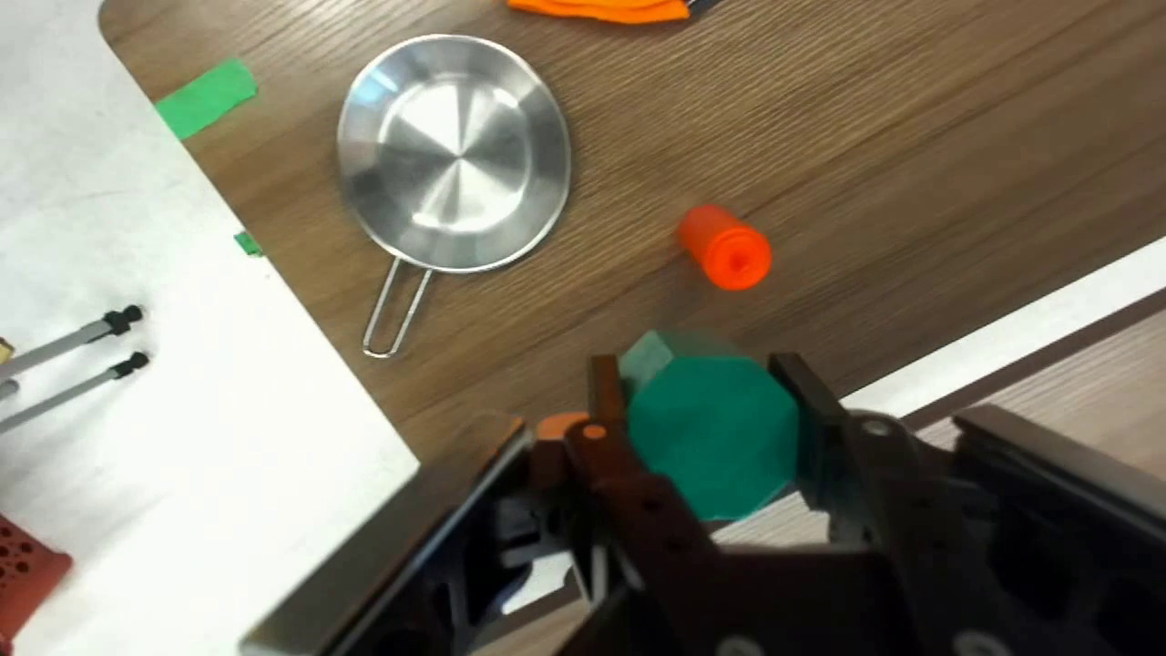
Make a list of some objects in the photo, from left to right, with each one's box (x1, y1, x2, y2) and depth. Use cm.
metal rod: [0, 305, 142, 380]; 105.6 cm
green tape: [156, 58, 257, 139]; 39.4 cm
small metal pan: [337, 35, 571, 358]; 41.2 cm
orange cylinder: [679, 205, 772, 291]; 34.8 cm

